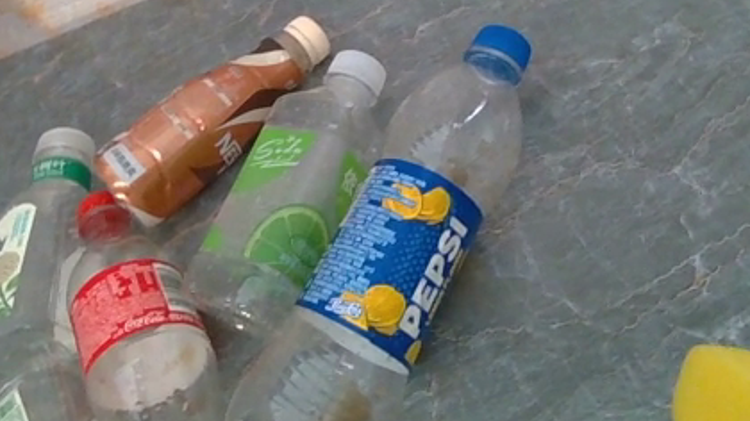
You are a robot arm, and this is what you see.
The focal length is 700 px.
> Check: the brown bottle lies to the left of the end effector?
Yes
> if the hand moves 10 centimeters straight ahead, does it still fall short of the brown bottle
Yes
